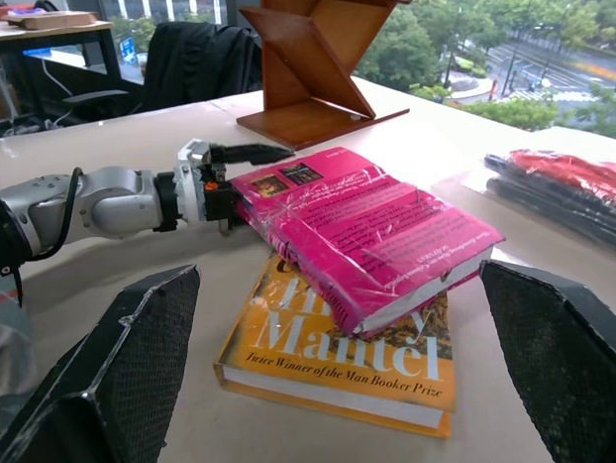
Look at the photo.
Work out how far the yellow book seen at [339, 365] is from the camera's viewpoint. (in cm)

Roughly 25.7 cm.

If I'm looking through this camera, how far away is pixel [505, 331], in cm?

Roughly 8.9 cm.

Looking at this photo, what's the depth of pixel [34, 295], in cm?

Roughly 33.9 cm.

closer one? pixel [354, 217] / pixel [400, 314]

Pixel [400, 314].

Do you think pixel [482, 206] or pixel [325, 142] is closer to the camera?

Pixel [482, 206].

